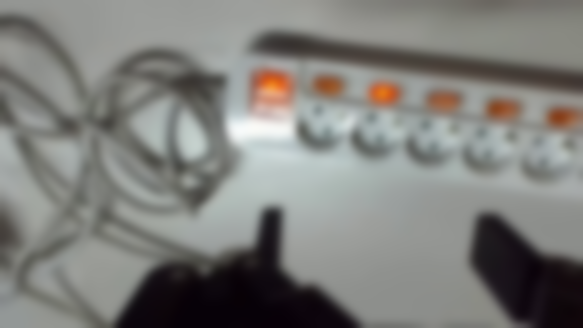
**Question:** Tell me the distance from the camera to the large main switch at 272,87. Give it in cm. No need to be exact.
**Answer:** 33 centimeters.

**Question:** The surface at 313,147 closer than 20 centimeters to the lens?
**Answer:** No.

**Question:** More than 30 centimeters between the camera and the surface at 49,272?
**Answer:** Yes.

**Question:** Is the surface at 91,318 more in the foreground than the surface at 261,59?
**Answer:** No.

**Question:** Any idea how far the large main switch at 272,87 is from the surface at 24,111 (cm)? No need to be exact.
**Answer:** 24 centimeters.

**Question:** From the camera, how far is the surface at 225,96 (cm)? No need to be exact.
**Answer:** 34 centimeters.

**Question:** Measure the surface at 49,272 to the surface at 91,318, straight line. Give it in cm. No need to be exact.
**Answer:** 7 centimeters.

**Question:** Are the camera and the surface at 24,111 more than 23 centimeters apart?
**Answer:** Yes.

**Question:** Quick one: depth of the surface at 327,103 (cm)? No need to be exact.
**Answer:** 33 centimeters.

